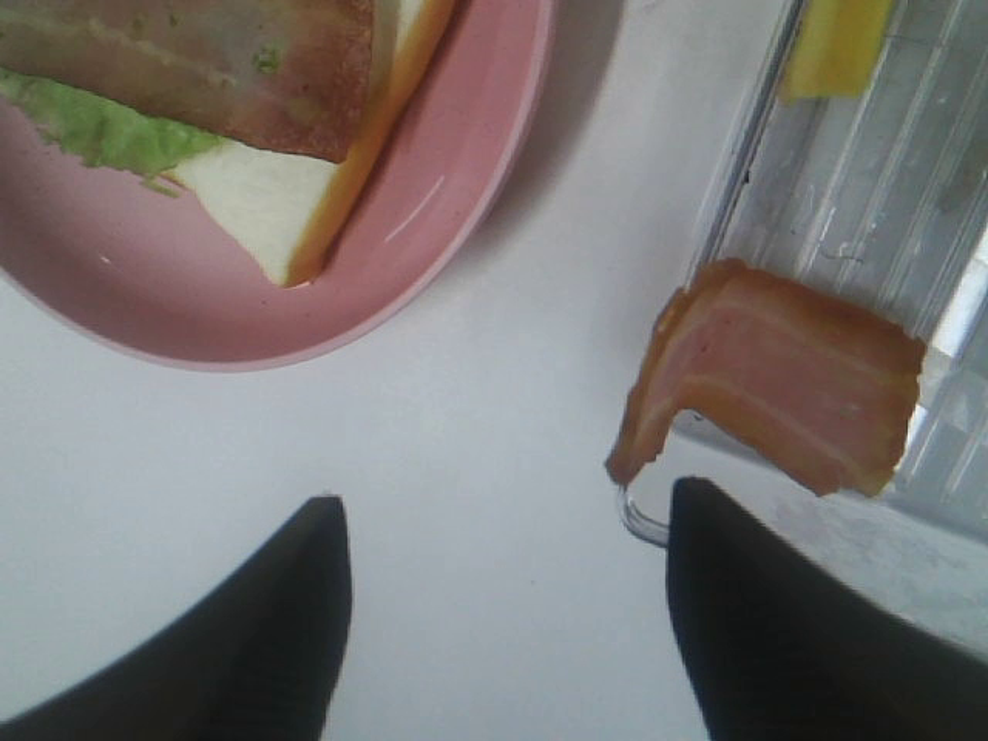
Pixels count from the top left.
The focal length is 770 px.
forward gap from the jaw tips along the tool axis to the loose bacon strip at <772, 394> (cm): 7.4
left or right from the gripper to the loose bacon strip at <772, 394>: right
